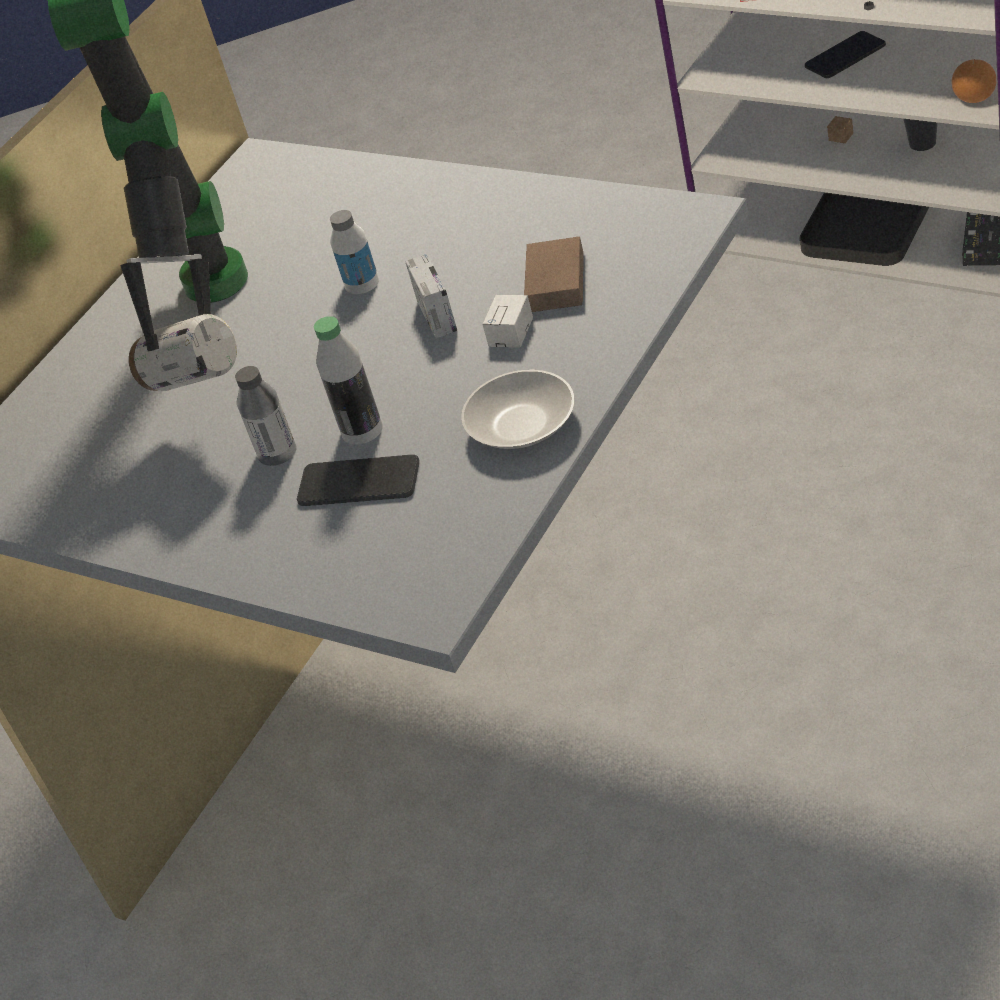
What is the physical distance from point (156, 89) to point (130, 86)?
1.518 ft

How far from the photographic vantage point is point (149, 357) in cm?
241.4

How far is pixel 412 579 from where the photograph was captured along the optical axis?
2.234 meters

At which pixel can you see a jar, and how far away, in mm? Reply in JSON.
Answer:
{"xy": [184, 354], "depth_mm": 2365}

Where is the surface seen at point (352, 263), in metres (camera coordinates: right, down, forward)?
(-0.198, -0.317, 2.621)

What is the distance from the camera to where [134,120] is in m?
2.393

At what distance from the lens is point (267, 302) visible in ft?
8.815

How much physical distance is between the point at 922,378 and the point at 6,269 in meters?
1.788

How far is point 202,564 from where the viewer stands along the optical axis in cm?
232.7

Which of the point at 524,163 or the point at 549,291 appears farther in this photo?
the point at 524,163

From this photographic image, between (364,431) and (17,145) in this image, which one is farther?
(17,145)

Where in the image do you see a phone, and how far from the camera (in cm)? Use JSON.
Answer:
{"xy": [358, 480], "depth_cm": 236.5}

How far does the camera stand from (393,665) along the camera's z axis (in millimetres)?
3409

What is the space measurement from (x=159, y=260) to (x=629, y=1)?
2748mm

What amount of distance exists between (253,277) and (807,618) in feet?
3.754

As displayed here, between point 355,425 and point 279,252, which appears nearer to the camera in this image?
point 355,425

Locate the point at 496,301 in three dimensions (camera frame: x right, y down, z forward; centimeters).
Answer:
(-0.5, -25.6, 251.6)

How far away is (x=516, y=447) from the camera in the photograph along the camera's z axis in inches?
91.55

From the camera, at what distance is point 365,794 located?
126.46 inches
